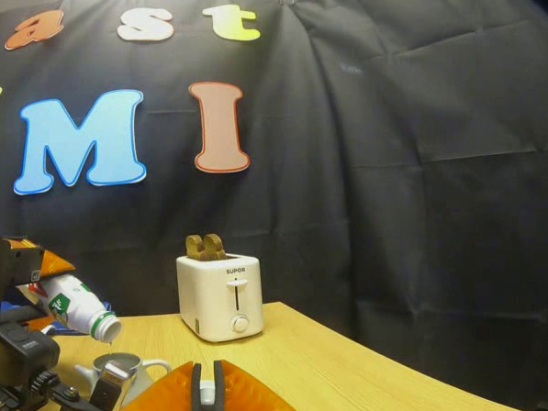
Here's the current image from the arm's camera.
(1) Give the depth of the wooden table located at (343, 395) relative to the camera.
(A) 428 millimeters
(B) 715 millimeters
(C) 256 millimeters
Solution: C
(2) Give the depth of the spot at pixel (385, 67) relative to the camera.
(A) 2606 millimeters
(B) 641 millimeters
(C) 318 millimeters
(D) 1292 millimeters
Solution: B
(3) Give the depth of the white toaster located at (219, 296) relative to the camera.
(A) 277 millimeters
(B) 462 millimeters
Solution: B
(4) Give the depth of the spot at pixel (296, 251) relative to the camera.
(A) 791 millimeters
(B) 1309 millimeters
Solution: A
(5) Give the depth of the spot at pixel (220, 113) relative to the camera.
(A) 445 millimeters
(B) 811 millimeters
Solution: B
